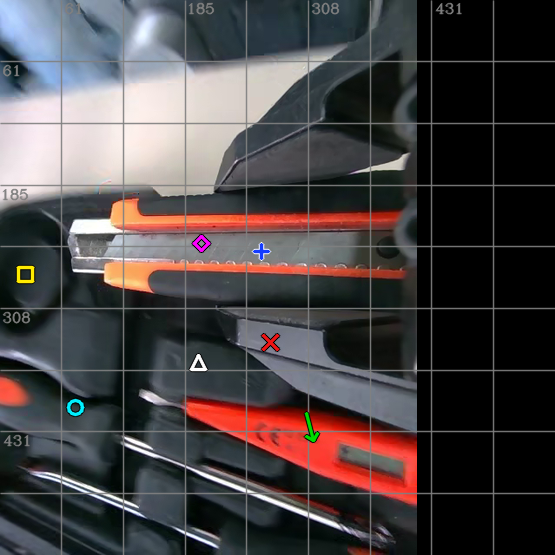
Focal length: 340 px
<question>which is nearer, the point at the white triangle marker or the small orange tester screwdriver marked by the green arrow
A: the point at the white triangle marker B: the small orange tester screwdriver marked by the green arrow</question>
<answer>B</answer>
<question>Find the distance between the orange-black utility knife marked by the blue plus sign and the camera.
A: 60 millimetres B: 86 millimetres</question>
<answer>B</answer>
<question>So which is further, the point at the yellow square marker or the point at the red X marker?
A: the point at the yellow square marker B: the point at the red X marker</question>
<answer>A</answer>
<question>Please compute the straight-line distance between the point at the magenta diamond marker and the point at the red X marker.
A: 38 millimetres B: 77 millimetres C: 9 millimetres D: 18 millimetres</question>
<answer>A</answer>
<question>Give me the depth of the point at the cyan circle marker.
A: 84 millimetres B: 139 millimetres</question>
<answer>B</answer>
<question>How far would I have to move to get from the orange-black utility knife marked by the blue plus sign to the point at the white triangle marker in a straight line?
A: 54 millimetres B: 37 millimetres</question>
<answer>A</answer>
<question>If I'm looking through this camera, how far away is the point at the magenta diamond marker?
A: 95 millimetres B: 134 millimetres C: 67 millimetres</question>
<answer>A</answer>
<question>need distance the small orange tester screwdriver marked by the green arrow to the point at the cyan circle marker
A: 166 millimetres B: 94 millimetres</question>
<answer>B</answer>
